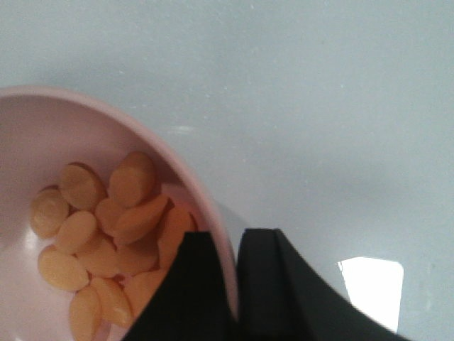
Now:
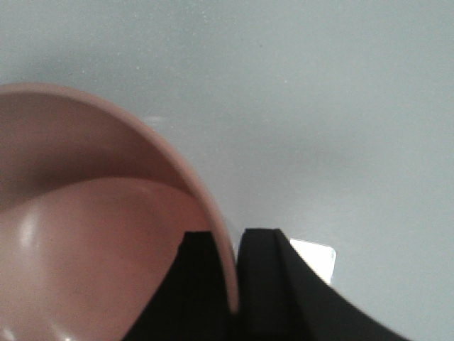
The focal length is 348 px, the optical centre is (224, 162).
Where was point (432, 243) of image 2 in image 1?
out of view
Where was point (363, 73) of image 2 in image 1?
[443, 54]
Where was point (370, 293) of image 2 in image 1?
out of view
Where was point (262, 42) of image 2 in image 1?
[319, 38]
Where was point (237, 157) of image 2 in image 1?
[305, 166]
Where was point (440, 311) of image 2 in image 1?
out of view
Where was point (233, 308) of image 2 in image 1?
on the gripper
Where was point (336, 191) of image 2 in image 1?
[428, 193]
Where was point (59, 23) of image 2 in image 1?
[108, 53]
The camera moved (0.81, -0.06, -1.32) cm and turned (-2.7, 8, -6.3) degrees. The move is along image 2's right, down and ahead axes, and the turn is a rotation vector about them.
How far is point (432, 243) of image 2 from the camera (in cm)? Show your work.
Same point in image 1: out of view, so can't triangulate
Depth by eye ≈ 17.6 cm
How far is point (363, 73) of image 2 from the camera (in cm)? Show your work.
Same point in image 1: (443, 54)
Lens distortion: small
Corrected for the turn = (443, 54) rotated by (2.7, -8, 6.3) degrees = (393, 65)
Shift in x = 393 - 363 = 30 px
Pixels from centre = 393 - 224 = 169 px
Depth = (focal length * move right - pixels from centre * move ahead) / shift = (348 * 0.81 - 169 * (-1.32)) / 30 = (281.88 - (-223.08)) / 30 = 504.96 / 30 = 16.8 cm
